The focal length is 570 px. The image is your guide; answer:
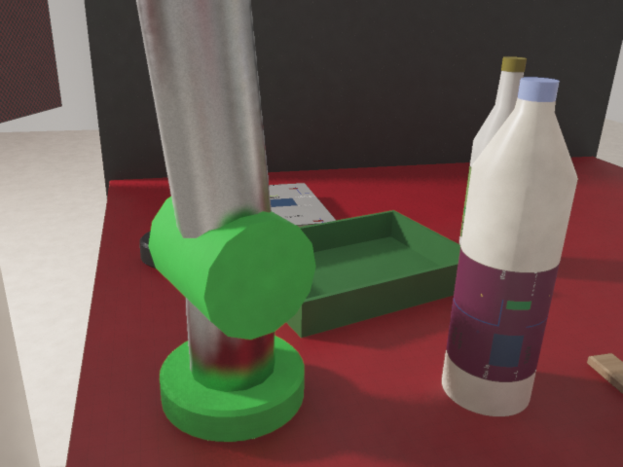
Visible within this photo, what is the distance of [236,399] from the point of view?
20.11 inches

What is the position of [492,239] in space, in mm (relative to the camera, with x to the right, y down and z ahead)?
(156, 5, 493)

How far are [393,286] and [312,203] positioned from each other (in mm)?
340

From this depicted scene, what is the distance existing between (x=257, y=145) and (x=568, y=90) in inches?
47.67

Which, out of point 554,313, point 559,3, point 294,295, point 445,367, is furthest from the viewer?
point 559,3

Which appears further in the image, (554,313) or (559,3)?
(559,3)

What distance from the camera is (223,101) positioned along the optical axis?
16.33 inches

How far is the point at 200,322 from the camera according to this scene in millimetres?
501

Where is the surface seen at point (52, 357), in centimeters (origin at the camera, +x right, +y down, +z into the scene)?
(-84.7, 40.5, 186.9)

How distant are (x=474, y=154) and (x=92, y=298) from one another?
0.55 metres

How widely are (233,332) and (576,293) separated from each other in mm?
539

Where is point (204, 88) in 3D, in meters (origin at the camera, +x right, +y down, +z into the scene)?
(-0.076, -0.104, 0.408)

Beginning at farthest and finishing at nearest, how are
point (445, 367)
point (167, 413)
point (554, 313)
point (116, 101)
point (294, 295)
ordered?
point (116, 101) → point (554, 313) → point (445, 367) → point (167, 413) → point (294, 295)

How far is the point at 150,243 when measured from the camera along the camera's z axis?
1.716ft

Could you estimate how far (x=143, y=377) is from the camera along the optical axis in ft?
1.95

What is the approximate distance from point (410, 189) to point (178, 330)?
2.211 ft

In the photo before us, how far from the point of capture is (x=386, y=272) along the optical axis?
82.7 cm

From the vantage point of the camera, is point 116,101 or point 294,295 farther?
point 116,101

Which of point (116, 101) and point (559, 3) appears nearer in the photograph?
point (116, 101)

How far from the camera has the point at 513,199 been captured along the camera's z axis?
1.549 feet

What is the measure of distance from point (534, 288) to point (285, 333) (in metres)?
0.29

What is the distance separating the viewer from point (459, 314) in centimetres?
54.3

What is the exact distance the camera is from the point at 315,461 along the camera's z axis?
49.2cm
